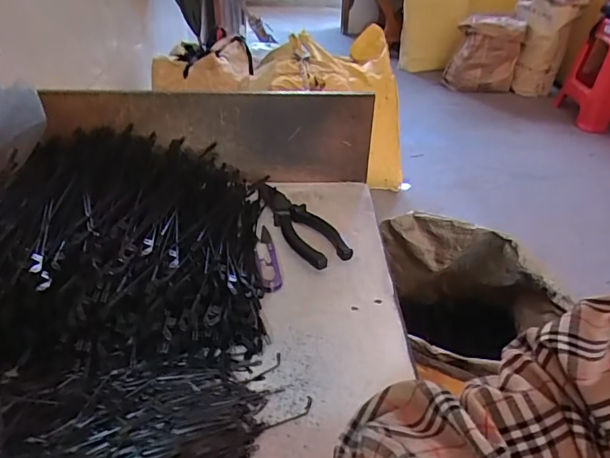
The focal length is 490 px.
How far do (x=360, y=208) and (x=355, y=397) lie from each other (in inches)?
10.14

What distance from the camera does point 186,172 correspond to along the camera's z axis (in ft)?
1.788

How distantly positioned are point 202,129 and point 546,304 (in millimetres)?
564

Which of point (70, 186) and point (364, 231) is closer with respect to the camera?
point (70, 186)

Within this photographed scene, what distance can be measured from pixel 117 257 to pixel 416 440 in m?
0.263

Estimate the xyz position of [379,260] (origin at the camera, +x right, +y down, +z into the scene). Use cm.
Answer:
(7.5, 3.2, 48.6)

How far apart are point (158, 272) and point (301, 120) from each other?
10.70 inches

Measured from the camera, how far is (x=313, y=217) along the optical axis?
531mm

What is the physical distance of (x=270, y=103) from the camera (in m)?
0.569

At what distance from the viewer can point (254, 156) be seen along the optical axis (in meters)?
0.604

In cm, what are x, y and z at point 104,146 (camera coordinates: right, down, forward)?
(-21.9, -9.0, 53.2)

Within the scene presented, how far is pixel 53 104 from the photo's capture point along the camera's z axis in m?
0.561

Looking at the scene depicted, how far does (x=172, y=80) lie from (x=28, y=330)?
1225 mm

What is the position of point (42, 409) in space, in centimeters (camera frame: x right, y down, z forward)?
(-17.7, 12.2, 33.0)

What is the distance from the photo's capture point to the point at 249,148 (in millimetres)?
598

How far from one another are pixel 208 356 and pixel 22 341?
137 mm

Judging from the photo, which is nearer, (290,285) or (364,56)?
(290,285)

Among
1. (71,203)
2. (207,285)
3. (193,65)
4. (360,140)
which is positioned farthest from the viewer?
(193,65)

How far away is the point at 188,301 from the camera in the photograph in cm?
39.0

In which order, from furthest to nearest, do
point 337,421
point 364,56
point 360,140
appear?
point 364,56
point 360,140
point 337,421

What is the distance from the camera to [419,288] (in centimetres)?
90.5

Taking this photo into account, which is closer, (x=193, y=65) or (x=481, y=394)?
(x=481, y=394)

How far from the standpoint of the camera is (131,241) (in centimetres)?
40.9
